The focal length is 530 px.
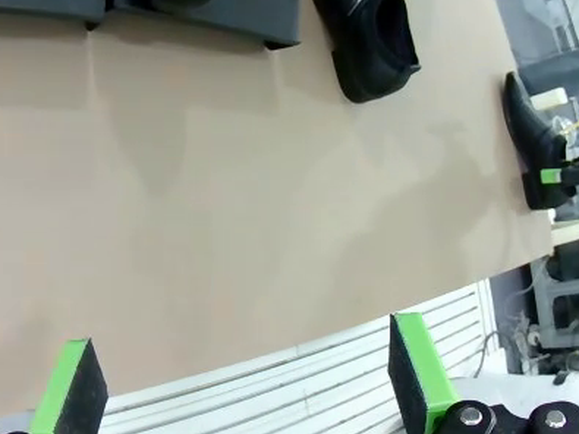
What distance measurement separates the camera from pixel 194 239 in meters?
0.518

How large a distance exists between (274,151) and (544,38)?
3.741m

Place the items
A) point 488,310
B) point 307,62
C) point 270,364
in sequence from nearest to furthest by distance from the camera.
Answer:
point 307,62, point 270,364, point 488,310

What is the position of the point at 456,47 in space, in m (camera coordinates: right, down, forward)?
(0.305, -0.299, 0.892)

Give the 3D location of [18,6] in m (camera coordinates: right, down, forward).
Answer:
(-0.217, -0.170, 0.366)

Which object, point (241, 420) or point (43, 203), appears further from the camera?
point (241, 420)

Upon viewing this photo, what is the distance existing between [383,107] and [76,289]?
483 mm

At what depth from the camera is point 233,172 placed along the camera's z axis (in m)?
0.558

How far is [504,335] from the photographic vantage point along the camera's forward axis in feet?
8.043

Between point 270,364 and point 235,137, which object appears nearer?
point 235,137

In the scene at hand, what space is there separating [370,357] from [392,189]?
0.946 feet

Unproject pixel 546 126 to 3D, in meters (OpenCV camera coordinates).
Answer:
(0.491, -0.164, 0.923)

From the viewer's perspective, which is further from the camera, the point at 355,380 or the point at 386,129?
the point at 355,380

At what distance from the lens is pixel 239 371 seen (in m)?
0.685

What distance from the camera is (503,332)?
2.444m

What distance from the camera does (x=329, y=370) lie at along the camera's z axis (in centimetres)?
77.7

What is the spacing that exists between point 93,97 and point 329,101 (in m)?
0.307

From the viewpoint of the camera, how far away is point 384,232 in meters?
0.691

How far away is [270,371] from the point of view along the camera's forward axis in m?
0.714

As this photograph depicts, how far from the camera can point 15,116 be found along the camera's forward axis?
0.421 metres

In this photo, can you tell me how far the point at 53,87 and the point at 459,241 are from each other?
61.6cm

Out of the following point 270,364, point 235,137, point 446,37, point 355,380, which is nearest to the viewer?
point 235,137

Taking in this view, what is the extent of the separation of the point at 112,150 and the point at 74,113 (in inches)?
1.98
